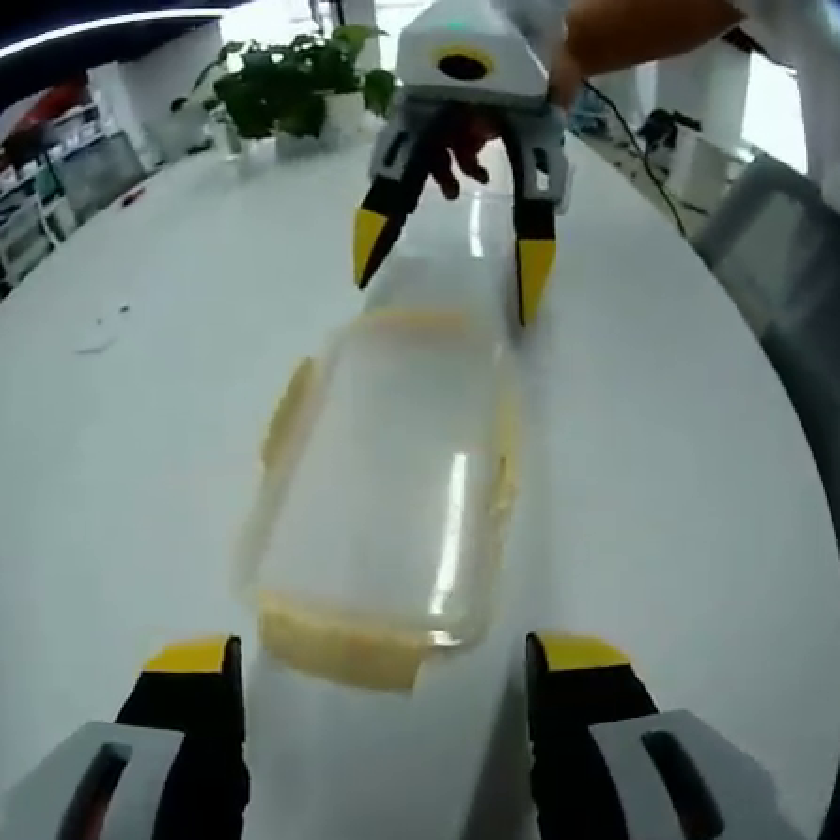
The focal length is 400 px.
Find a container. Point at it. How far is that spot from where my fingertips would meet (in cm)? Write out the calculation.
Where the fingertips would meet: at (377, 605), depth ~ 12.4 cm
Container: at (369, 555), depth ~ 16.4 cm
Ahead = object depth - fingertip depth = 16.4 - 12.4 = 4.0 cm
Right of the fingertips ~ -0.4 cm
Down from the fingertips ~ -0.7 cm
Total distance = sqrt(ahead**2 + right**2 + down**2) = sqrt(4.0**2 + (-0.4)**2 + (-0.7)**2) = 4.1 cm
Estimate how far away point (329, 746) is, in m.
0.12
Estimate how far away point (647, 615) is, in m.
0.13
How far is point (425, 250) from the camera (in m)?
0.30
